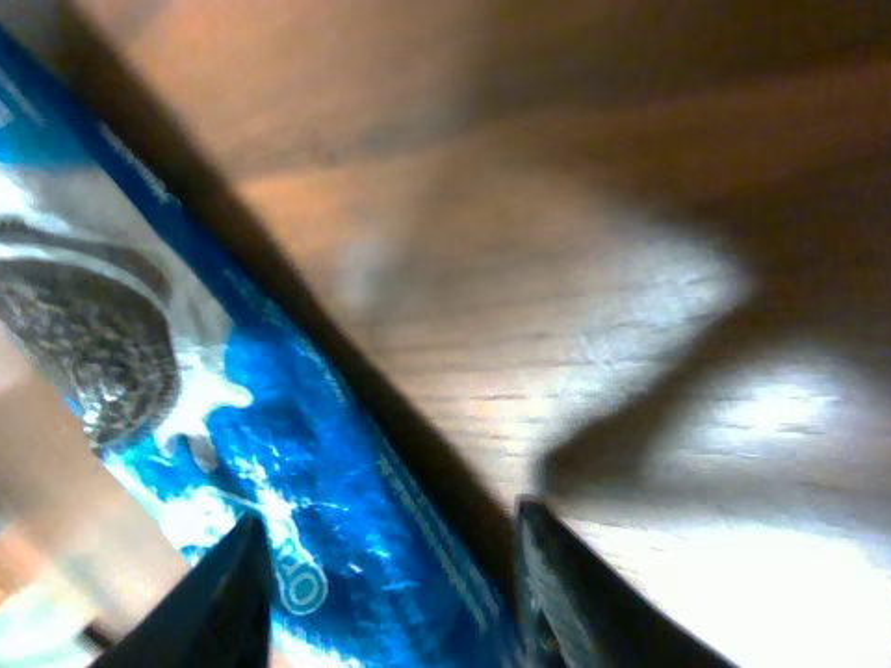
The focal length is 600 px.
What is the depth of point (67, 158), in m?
0.087
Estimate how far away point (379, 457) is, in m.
0.096
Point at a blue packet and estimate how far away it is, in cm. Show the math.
Position in the image: (229, 429)
Opposite edges: (81, 418), (245, 276)
Apparent size = √((245 - 81)² + (418 - 276)²) = 217 px
True size ≈ 3.6 cm
Distance = focal length × true size / apparent size = 600 × 3.6 / 217 = 10.0 cm
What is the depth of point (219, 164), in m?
0.092
